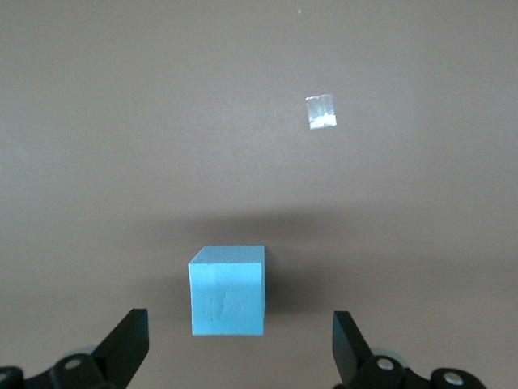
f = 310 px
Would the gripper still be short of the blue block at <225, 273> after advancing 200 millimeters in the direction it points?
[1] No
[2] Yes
1
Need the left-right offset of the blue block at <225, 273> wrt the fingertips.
left by 19 millimeters
